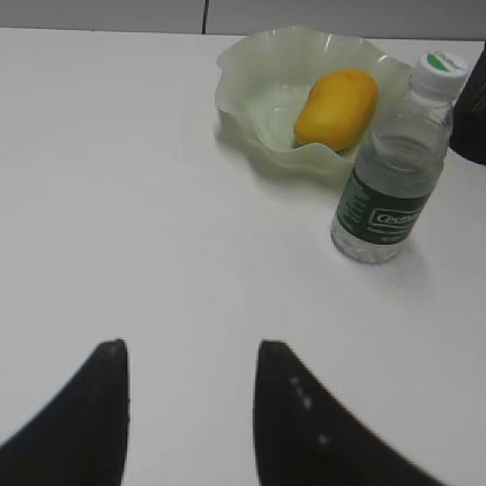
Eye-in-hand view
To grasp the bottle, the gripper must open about 2.3 inches.
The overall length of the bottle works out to 6.7 inches.
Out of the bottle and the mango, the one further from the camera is the mango.
